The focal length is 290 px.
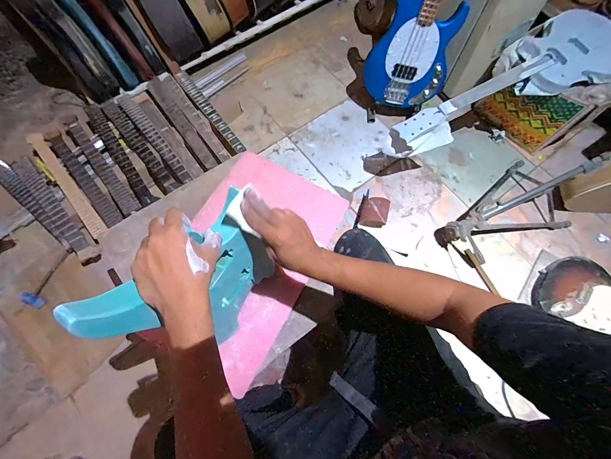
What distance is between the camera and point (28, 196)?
1.12 metres

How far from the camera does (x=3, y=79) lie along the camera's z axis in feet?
4.19

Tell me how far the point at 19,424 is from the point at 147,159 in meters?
0.97

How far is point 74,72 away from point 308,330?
1.42 m

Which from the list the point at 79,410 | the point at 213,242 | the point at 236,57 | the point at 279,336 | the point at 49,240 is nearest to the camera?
the point at 213,242

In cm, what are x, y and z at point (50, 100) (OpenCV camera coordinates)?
(-120.7, -60.9, 139.4)

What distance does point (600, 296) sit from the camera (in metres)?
1.07

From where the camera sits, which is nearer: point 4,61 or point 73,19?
point 73,19

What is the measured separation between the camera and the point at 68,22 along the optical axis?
3.343 feet

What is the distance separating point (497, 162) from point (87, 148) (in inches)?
67.83

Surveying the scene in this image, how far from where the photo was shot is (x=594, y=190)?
112.7 cm

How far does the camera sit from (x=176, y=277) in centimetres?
34.9

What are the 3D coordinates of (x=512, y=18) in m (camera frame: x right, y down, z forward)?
(0.734, -0.745, 1.044)

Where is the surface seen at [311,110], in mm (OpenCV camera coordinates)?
(30, -591, 1467)

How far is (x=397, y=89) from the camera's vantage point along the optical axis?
1.23m

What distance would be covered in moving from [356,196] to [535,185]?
29.23 inches

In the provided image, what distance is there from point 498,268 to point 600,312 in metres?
0.34

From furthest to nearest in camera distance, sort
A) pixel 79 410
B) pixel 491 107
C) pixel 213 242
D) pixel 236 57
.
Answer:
pixel 236 57 → pixel 491 107 → pixel 79 410 → pixel 213 242

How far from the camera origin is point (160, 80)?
1.28 metres

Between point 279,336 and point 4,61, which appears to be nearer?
point 279,336

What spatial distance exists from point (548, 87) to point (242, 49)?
4.297 feet

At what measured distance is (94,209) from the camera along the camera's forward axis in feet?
3.61

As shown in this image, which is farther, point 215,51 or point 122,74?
point 215,51
